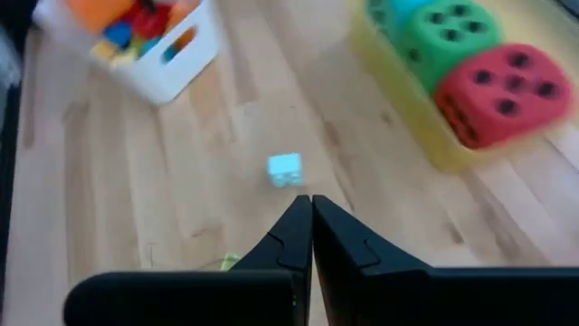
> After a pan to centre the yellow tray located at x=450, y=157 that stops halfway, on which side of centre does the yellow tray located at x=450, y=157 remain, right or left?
Right
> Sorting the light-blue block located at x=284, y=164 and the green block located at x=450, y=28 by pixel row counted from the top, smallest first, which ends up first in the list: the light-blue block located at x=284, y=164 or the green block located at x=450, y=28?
The green block
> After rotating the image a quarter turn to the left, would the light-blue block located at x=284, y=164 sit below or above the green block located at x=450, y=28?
Below
